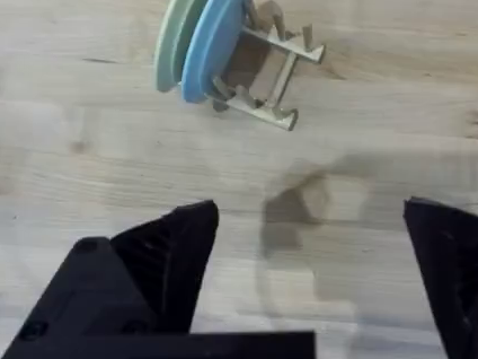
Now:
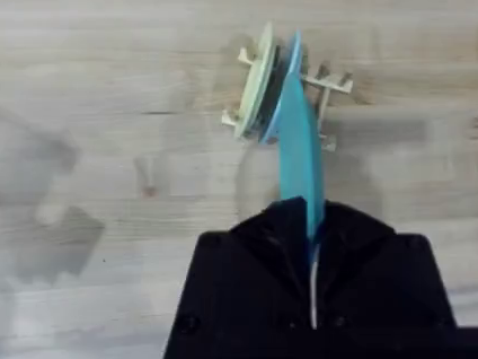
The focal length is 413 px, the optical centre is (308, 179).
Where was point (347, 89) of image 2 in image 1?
[316, 57]
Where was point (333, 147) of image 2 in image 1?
[287, 123]
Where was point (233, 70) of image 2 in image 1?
hidden
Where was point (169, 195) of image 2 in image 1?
[97, 155]
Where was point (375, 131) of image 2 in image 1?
[346, 112]
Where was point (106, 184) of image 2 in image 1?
[32, 133]
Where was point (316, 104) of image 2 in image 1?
[279, 71]
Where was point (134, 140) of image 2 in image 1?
[69, 88]
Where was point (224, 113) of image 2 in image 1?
hidden
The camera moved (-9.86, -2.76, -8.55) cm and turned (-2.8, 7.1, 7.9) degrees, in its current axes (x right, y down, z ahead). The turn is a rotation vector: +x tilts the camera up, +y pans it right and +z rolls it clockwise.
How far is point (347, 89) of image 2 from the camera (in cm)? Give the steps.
Match in image 1: (316, 57)
Lens distortion: small
Without the rotation = (316, 57) rotated by (2.8, -7.1, -7.9) degrees = (246, 37)
Shift in x = 246 − 347 = -101 px
Pixels from centre = 246 − 308 = -62 px
Depth = (focal length × move right − pixels from centre × move ahead) / shift = (413 × (-9.86) − (-62) × (-8.55)) / (-101) = (-4072.18 − 530.1) / (-101) = -4602.28 / (-101) = 45.6 cm
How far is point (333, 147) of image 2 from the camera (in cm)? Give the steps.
Match in image 1: (287, 123)
Lens distortion: small
Without the rotation = (287, 123) rotated by (2.8, -7.1, -7.9) degrees = (226, 108)
Shift in x = 226 − 333 = -107 px
Pixels from centre = 226 − 308 = -82 px
Depth = (focal length × move right − pixels from centre × move ahead) / shift = (413 × (-9.86) − (-82) × (-8.55)) / (-107) = (-4072.18 − 701.1) / (-107) = -4773.28 / (-107) = 44.6 cm
